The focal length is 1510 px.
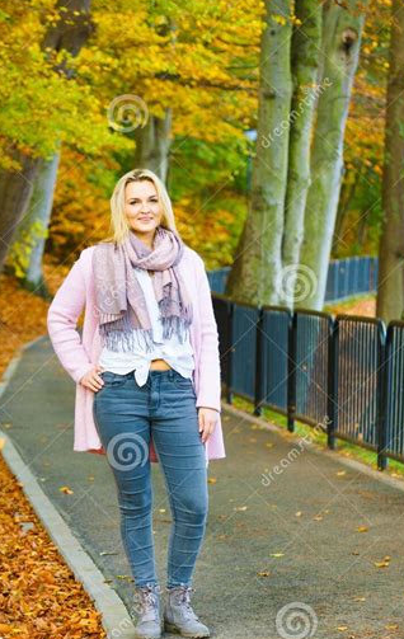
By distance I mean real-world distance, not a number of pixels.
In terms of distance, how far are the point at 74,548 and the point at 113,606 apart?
1.76 meters

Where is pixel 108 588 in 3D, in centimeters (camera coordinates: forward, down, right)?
(798, 143, -50)

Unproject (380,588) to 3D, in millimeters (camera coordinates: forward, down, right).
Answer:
(7926, 1426, 946)

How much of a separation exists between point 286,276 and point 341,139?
2.10 meters

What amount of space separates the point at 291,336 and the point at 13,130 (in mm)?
7454

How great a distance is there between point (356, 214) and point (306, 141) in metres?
36.6

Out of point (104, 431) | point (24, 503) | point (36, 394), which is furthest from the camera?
point (36, 394)

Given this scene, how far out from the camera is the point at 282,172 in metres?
20.5

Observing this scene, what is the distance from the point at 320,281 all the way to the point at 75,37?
7.03 metres

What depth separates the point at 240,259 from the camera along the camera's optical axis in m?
24.3

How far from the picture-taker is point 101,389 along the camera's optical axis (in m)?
6.57

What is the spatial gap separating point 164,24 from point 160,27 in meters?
0.32

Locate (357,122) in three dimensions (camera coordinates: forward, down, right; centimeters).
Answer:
(3419, -444, 351)

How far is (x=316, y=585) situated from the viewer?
26.4ft

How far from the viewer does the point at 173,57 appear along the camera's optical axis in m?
27.2

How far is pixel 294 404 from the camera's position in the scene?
1617 centimetres

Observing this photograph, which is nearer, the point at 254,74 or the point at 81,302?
the point at 81,302

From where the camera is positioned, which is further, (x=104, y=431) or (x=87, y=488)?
(x=87, y=488)

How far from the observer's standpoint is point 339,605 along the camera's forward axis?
297 inches

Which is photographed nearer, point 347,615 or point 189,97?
point 347,615

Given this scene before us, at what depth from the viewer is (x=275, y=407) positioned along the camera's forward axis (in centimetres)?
1739

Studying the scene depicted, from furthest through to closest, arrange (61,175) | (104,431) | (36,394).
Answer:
(61,175) → (36,394) → (104,431)

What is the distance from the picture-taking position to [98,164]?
39090 mm
